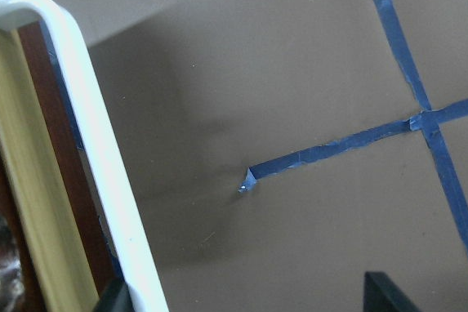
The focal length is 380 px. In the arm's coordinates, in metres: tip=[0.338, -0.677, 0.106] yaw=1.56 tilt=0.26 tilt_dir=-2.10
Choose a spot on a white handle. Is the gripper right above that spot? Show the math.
White handle: at (23, 7)
Spot straight below the gripper: (270, 235)
Offset right in the image ≈ -0.087 m
Offset up in the image ≈ 0.118 m
Image right, in the arm's axes = (cos(yaw), sin(yaw)) = (cos(1.56), sin(1.56)) = (0.011, 1.000)
Image up, in the arm's axes = (-sin(yaw), cos(yaw)) = (-1.000, 0.011)
Move = offset right × image right + offset up × image up = -0.087 × (0.011, 1.000) + 0.118 × (-1.000, 0.011) = (-0.119, -0.086) m
Target = tip + move = (0.338, -0.677) + (-0.119, -0.086) = (0.219, -0.763) m
Distance to move = √((-0.119)² + (-0.086)²) = 0.147 m
Lined up (within 0.02 m)? 0.147 ≥ 0.02, so no
